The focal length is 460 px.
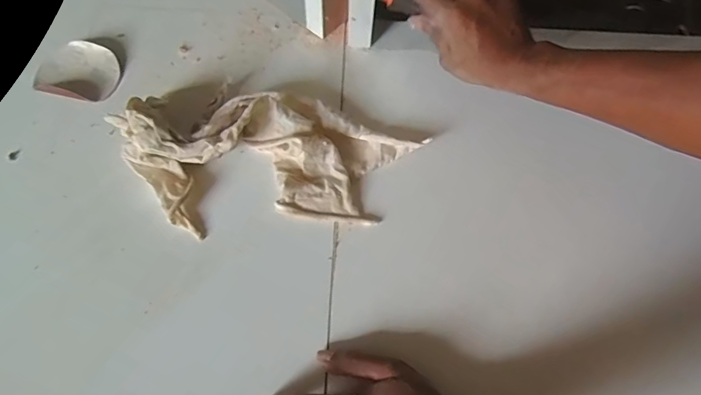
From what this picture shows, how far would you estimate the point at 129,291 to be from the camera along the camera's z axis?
46.8 centimetres

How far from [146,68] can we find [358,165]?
0.968 ft

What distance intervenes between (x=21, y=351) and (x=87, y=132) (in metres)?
0.24

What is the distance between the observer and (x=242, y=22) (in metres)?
0.59

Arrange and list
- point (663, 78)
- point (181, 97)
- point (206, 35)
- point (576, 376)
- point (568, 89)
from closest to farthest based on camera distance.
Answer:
1. point (663, 78)
2. point (568, 89)
3. point (576, 376)
4. point (181, 97)
5. point (206, 35)

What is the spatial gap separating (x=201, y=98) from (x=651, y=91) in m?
0.45

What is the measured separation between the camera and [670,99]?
356 millimetres

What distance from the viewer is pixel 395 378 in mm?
385

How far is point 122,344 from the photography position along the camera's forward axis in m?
0.44

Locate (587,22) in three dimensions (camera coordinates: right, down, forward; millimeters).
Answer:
(866, -639, 1668)

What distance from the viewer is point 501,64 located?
438 mm

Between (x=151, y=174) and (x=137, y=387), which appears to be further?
(x=151, y=174)

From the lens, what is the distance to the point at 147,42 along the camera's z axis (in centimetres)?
58.2

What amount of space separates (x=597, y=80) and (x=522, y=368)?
0.28m

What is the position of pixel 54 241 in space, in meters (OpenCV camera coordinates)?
(-0.306, 0.046, 0.473)

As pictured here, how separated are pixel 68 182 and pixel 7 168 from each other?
0.234 ft

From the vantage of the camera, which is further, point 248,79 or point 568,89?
point 248,79

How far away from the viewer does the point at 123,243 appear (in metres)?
0.48

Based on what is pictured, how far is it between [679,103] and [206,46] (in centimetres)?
50.5

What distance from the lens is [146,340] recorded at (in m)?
0.45

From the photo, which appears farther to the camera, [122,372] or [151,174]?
[151,174]

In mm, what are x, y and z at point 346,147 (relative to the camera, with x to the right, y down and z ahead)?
(-4, -56, 515)

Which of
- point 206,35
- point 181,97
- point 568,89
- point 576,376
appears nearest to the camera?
point 568,89
